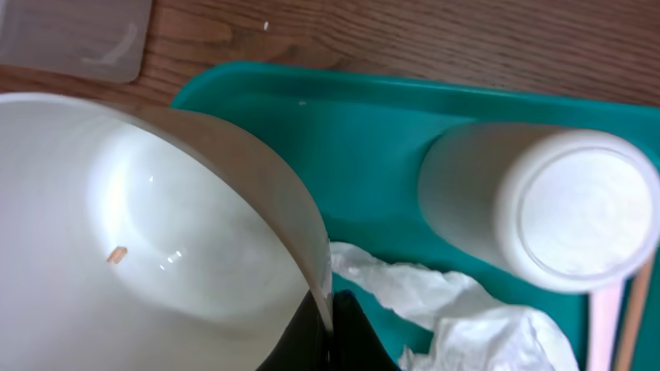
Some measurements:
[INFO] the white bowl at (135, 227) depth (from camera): 0.13 meters
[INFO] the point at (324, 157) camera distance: 0.20 meters
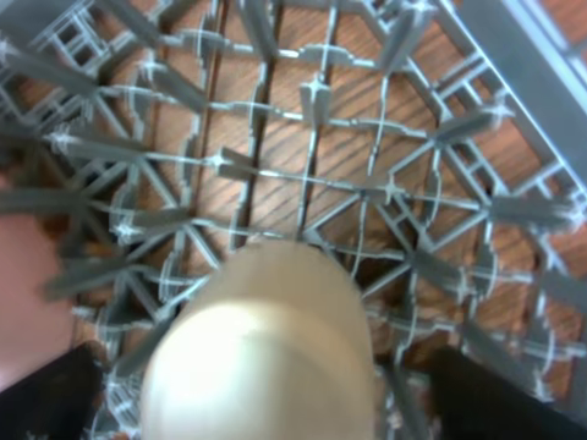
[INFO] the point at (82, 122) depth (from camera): 0.25 meters
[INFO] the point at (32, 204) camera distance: 0.21 meters
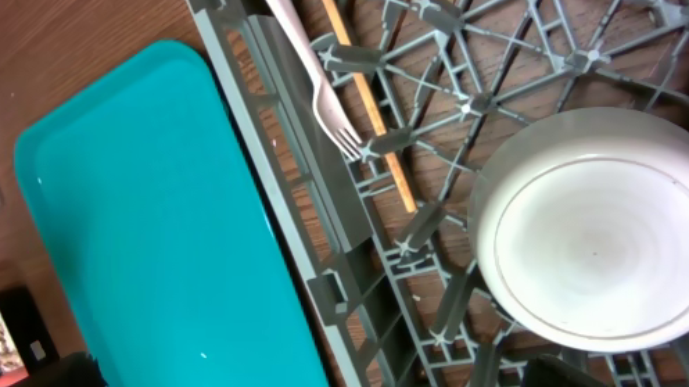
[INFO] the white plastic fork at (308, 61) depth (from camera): 0.30 meters
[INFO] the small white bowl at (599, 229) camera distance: 0.20 meters
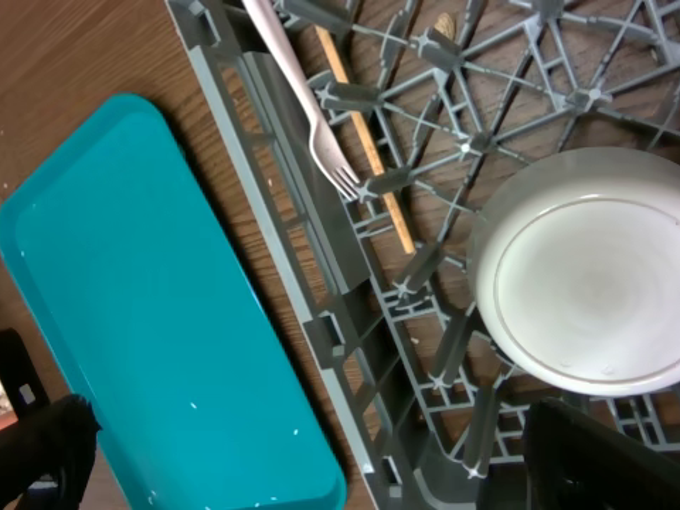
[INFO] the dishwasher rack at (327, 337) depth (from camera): 0.27 meters
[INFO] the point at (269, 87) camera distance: 0.28 meters
